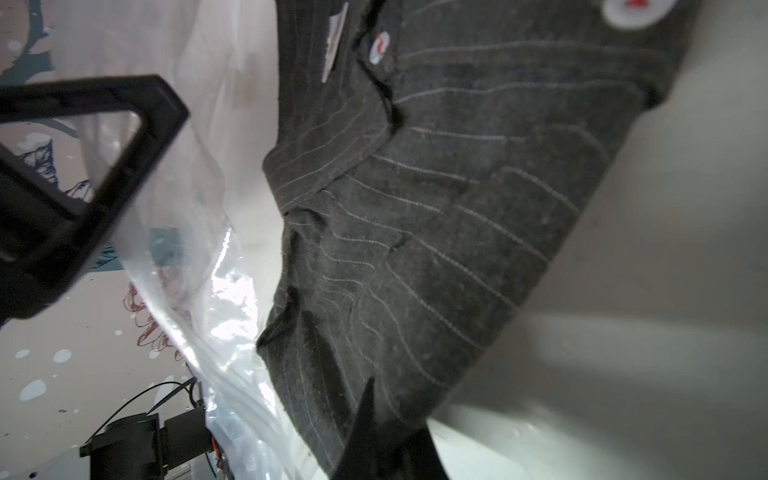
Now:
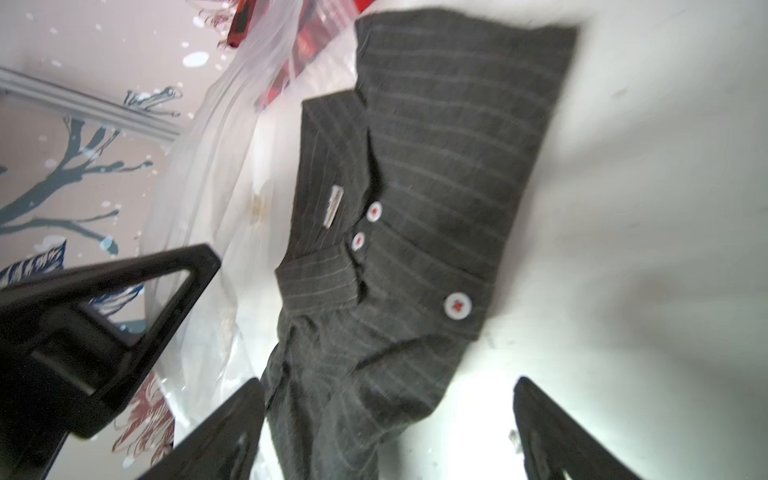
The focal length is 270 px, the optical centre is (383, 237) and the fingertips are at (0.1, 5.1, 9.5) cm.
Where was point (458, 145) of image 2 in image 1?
out of view
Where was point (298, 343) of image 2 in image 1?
[303, 258]
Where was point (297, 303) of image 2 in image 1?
[293, 191]
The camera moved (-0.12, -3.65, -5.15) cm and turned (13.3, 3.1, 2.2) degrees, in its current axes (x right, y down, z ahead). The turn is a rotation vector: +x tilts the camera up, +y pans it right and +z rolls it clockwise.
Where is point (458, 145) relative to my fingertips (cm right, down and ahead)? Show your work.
Same point in image 1: out of view, so can't triangulate
Depth by eye ~ 14.7 cm
Right of the camera ~ 4.1 cm
Down from the camera ~ -4.7 cm
Offset = (right, down, depth) - fingertips = (4.1, -4.7, 14.7) - (0.1, 5.1, 9.5) = (4.0, -9.8, 5.2) cm
Is that point where the fingertips would close? no
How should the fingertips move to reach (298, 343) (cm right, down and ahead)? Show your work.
Same point in image 1: (303, 258)
Lens distortion: small, but non-square pixels can throw off triangulation
Depth by eye ~ 23.8 cm
Right of the camera ~ -7.5 cm
Down from the camera ~ 8.7 cm
Offset = (right, down, depth) - fingertips = (-7.5, 8.7, 23.8) - (0.1, 5.1, 9.5) = (-7.6, 3.6, 14.3) cm
Is that point where the fingertips would close? no
